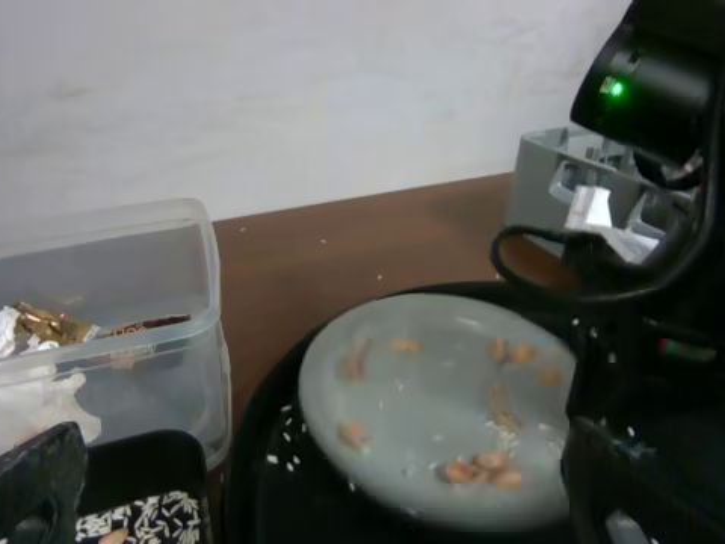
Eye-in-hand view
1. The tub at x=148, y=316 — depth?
41.9 centimeters
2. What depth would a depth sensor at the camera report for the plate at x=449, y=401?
32.4 centimeters
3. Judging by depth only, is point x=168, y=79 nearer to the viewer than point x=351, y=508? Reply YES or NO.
NO
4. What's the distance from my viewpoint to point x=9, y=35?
44.6 centimeters
